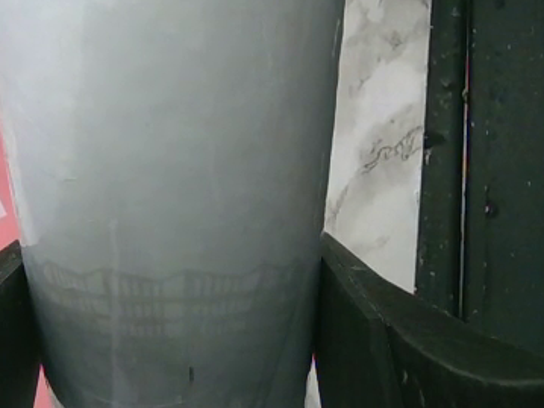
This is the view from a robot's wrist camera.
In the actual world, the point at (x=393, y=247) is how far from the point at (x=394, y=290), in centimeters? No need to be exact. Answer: roughly 23 cm
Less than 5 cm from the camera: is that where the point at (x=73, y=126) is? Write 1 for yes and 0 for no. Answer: 0
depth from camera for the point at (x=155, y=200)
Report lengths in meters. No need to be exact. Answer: roughly 0.09 m
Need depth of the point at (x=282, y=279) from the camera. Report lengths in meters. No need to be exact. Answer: roughly 0.10 m
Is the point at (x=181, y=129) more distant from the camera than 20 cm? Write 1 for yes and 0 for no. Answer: 0
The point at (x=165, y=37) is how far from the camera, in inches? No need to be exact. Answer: roughly 3 in
